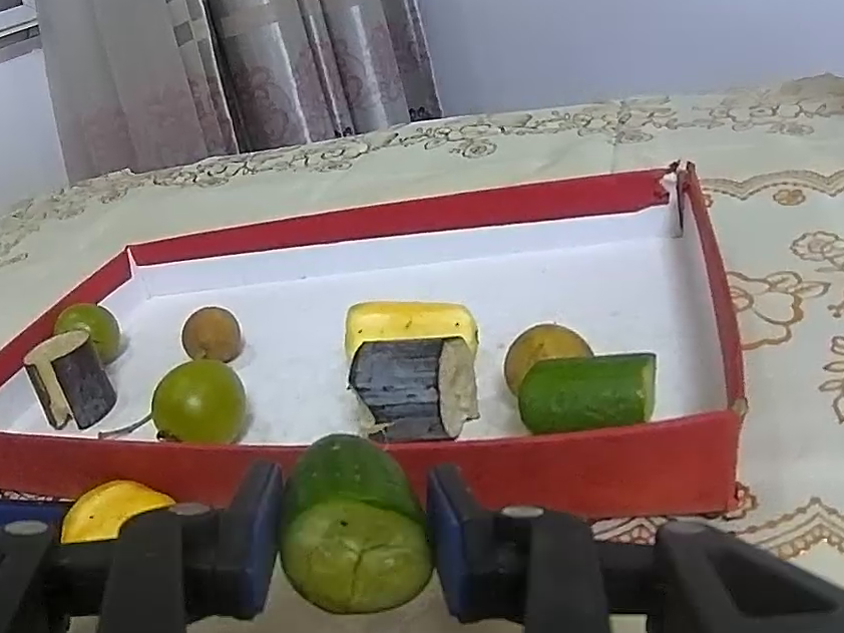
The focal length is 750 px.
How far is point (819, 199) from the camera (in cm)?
34.3
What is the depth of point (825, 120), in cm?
44.7
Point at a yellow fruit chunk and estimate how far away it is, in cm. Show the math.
Position in the image: (424, 318)
Endpoints: (345, 330), (476, 325)
Apparent size = √((476 - 345)² + (330 - 325)²) = 131 px
True size ≈ 4.9 cm
Depth = focal length × true size / apparent size = 750 × 4.9 / 131 = 28.1 cm
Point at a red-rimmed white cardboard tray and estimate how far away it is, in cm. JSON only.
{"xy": [618, 260], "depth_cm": 32.4}
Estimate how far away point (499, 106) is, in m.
1.310
